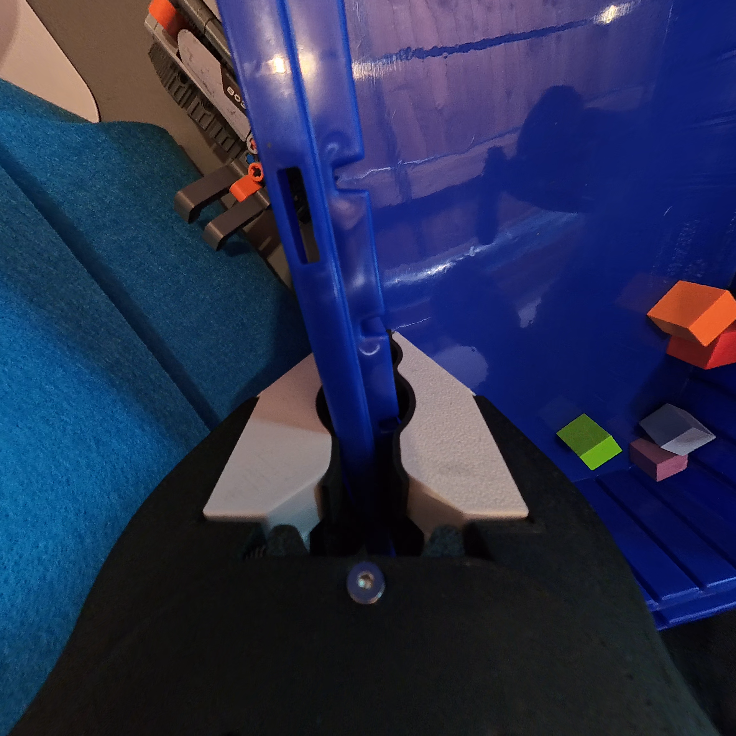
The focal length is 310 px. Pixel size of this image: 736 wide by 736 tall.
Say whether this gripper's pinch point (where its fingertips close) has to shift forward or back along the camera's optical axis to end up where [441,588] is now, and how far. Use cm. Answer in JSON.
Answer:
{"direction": "back", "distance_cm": 10.3}

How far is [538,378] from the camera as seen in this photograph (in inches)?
8.29

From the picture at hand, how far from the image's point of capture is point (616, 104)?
0.141 meters

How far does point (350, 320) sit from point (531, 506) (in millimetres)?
55

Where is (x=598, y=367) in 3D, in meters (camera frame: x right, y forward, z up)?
(0.159, 0.213, 0.000)

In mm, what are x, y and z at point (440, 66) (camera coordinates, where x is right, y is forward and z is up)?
(30, 127, 124)

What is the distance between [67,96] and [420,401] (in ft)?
1.095

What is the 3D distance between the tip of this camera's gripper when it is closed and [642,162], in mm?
163

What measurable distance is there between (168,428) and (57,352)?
0.038 metres

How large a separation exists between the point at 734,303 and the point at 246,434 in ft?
0.848

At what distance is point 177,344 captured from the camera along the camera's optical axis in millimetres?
131

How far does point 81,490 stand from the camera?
0.083 m

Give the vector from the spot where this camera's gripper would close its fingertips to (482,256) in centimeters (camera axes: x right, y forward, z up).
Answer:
(6.2, 1.6, 4.5)

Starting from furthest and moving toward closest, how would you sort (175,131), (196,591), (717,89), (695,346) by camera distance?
1. (175,131)
2. (695,346)
3. (717,89)
4. (196,591)

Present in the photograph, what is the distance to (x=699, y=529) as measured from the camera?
0.747 ft

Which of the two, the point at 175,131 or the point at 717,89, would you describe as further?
the point at 175,131

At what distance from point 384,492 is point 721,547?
28.6 cm

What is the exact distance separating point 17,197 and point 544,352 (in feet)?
0.841

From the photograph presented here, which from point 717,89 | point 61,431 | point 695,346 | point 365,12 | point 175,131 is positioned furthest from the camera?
point 175,131

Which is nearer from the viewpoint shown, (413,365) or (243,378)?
(413,365)

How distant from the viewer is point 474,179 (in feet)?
0.489

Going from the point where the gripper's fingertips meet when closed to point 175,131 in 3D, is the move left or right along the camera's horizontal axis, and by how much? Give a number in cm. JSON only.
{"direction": "left", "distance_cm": 14.2}

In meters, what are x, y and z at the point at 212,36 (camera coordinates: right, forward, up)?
(-0.060, 0.119, 0.128)

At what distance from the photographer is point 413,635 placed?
44 millimetres

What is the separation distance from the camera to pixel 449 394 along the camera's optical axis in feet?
0.313

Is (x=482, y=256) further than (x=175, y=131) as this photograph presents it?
No

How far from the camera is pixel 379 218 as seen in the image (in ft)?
0.492
